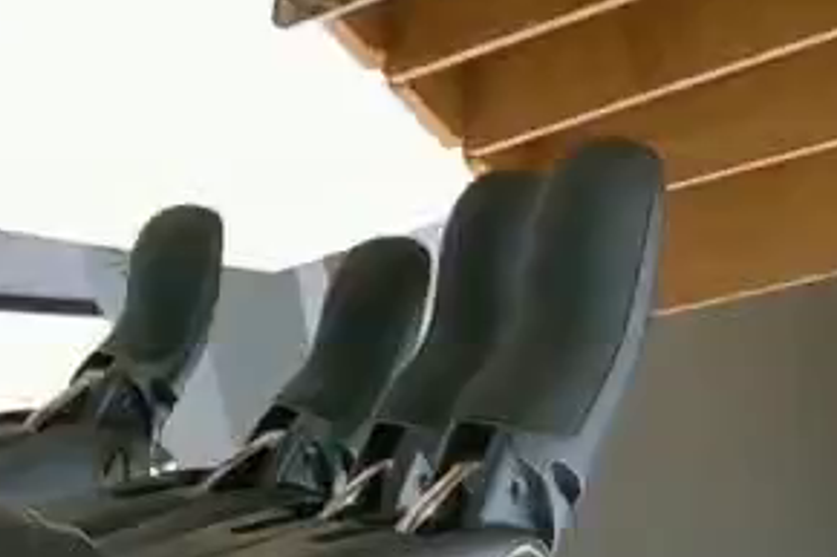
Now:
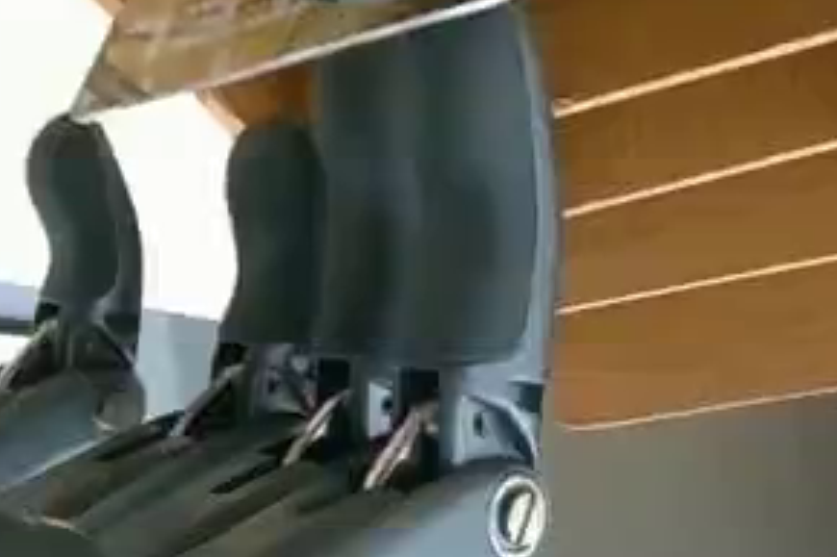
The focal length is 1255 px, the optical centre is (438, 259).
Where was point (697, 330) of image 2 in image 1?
[773, 207]
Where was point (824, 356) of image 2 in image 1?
out of view
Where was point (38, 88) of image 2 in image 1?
[95, 33]
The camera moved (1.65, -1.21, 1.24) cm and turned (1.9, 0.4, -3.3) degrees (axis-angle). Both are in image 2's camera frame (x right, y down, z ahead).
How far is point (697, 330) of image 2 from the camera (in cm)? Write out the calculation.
Match in image 1: (773, 207)
Lens distortion: small
Without the rotation = (773, 207) rotated by (-1.9, -0.4, 3.3) degrees = (765, 268)
Shift in x = 765 − 697 = 68 px
Pixels from centre = 765 − 438 = 327 px
Depth = (focal length × move right − pixels from centre × move ahead) / shift = (1255 × 1.65 − 327 × 1.24) / 68 = (2070.75 − 405.48) / 68 = 1665.27 / 68 = 24.5 cm
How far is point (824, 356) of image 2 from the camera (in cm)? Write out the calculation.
Match in image 1: out of view, so can't triangulate
Depth by eye ≈ 23.2 cm
